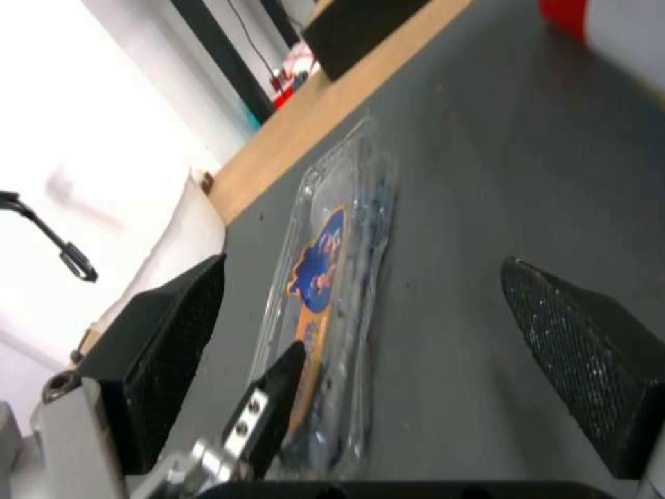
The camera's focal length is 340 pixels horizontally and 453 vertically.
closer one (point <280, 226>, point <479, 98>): point <479, 98>
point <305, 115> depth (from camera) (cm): 55
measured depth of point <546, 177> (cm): 21
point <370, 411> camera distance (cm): 21
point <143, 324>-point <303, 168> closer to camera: point <143, 324>
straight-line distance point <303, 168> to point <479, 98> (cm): 23
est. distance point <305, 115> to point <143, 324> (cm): 50
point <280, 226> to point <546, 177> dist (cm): 29
